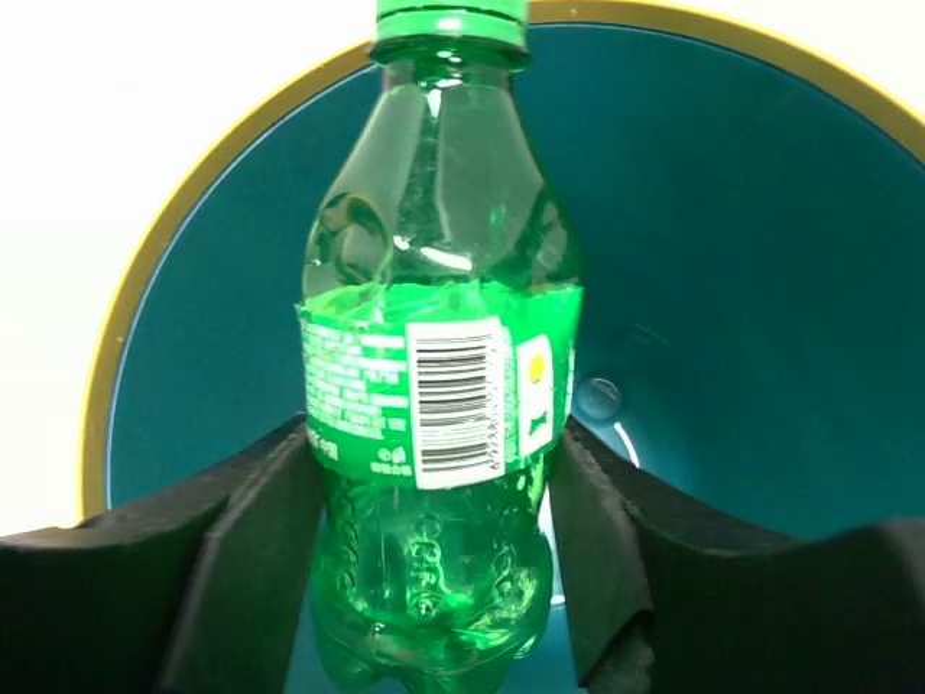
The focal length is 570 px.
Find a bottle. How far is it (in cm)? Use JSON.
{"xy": [438, 311], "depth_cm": 10.2}
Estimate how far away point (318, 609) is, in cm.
13.4
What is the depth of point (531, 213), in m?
0.113
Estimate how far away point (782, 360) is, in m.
0.229
